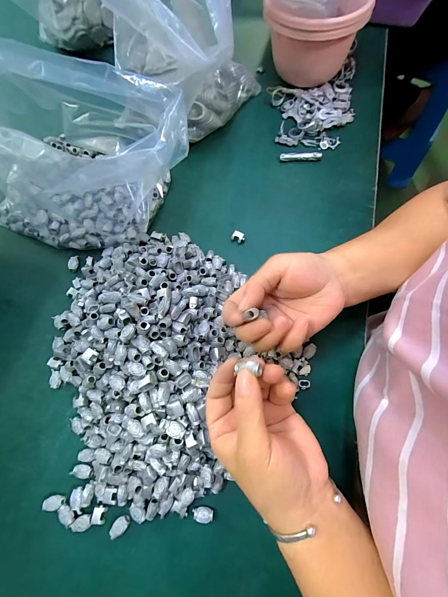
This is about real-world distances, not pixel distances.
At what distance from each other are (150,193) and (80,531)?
0.39m

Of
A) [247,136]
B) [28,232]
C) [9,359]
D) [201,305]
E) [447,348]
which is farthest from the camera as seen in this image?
[247,136]

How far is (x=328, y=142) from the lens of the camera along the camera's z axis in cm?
41.4

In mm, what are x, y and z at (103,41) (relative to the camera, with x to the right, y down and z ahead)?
(-225, -481, 522)

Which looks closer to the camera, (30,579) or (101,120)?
(30,579)

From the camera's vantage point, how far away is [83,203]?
376 mm

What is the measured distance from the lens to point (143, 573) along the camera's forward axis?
0.870ft

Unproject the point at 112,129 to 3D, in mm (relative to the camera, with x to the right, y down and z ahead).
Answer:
(-140, -214, 352)

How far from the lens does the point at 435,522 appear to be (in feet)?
0.48

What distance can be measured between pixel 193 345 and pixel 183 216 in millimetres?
206

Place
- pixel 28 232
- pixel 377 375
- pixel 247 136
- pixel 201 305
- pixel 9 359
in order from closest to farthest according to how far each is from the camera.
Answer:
pixel 377 375, pixel 201 305, pixel 9 359, pixel 28 232, pixel 247 136

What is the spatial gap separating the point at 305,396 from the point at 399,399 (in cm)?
10.4

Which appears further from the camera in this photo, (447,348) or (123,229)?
(123,229)

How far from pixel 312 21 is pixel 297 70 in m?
0.08

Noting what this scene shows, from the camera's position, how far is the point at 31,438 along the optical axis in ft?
1.04

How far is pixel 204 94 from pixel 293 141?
0.15 meters

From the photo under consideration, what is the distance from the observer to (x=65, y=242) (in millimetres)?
375

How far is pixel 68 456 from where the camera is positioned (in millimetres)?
302

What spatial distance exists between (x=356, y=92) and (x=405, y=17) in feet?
0.56

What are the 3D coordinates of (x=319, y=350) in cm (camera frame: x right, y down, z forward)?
(11.1, 6.0, 31.5)

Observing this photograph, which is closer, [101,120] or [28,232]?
[101,120]

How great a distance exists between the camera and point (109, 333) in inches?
11.25

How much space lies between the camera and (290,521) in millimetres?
179
